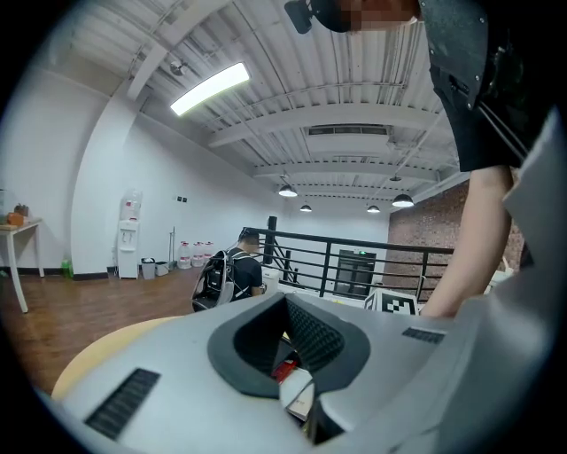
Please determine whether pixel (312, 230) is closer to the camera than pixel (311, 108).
no
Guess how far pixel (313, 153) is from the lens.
4.40 m
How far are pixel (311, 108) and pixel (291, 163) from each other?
3.48 m
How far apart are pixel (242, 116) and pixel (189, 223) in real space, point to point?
3.84 m
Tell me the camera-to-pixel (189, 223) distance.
4.00 m
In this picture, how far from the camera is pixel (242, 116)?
3.29 m
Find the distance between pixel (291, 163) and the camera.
6.21 m
